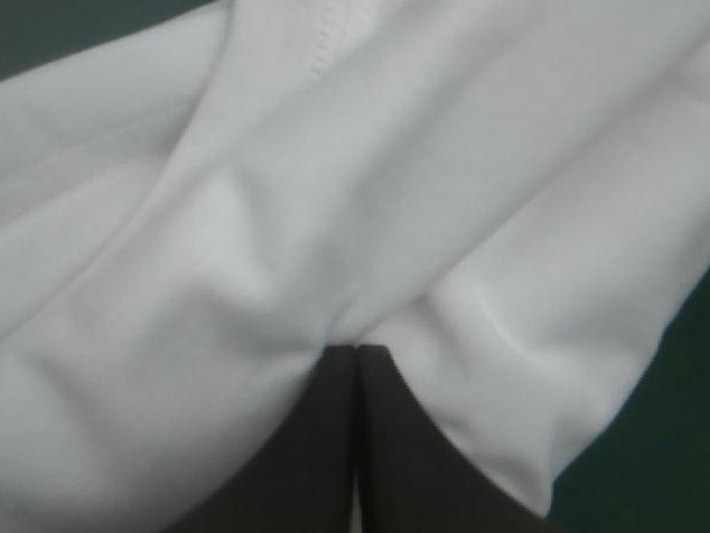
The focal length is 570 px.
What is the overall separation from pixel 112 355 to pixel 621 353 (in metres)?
0.119

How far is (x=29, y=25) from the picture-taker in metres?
0.104

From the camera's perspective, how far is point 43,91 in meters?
0.101

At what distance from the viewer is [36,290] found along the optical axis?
104 mm

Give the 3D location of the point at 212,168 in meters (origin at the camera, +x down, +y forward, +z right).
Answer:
(-0.019, 0.110, -0.028)

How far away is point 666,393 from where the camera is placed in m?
0.170

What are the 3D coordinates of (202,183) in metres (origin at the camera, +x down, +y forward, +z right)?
(-0.016, 0.109, -0.029)

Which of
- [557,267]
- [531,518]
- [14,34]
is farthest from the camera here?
[557,267]

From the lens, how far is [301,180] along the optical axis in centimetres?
11.0

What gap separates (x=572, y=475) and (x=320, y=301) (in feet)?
0.297

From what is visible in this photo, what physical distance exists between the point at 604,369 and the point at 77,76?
0.134 metres

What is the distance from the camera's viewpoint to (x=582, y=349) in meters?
0.142

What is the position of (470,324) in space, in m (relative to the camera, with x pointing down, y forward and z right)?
(0.013, 0.131, 0.026)

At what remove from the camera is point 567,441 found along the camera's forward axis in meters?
0.143

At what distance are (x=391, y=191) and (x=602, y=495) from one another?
0.107m

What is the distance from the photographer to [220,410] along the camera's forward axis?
110mm

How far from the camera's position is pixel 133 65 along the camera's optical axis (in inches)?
4.15

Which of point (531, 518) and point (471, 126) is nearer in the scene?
point (531, 518)

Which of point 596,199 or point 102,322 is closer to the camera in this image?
point 102,322

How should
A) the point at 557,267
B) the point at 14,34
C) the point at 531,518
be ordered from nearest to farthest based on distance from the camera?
the point at 531,518 → the point at 14,34 → the point at 557,267

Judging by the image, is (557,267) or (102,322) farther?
(557,267)

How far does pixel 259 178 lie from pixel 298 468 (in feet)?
0.184
